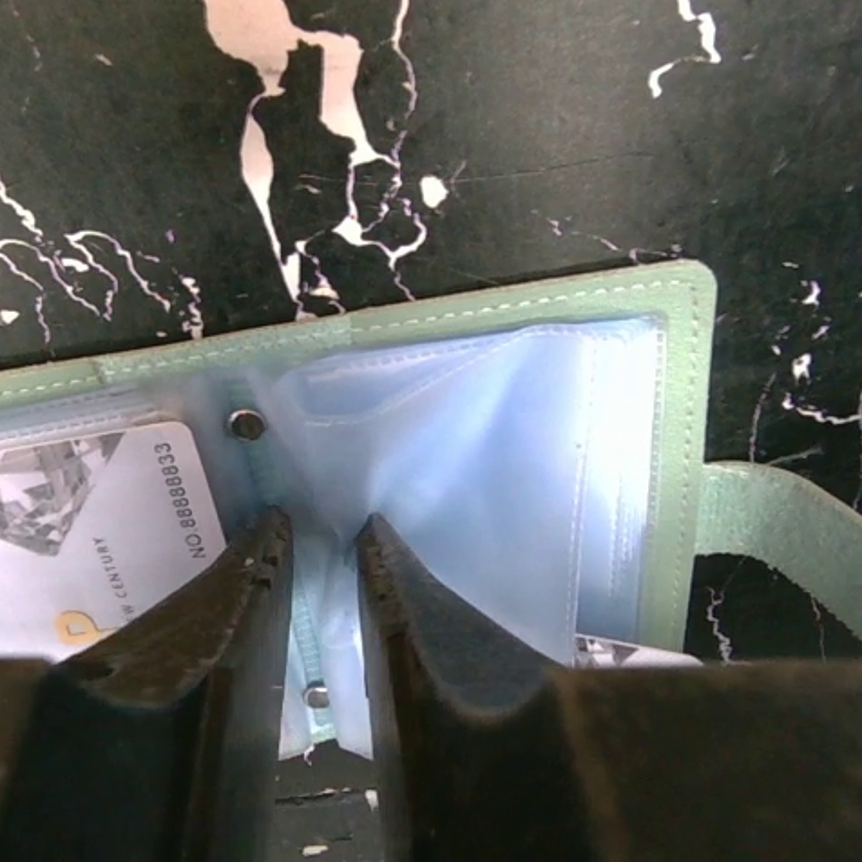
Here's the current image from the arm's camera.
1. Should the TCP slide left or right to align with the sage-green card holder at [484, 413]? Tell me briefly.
Right for the sage-green card holder at [484, 413].
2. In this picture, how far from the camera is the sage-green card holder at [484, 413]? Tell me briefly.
Roughly 13.6 cm.
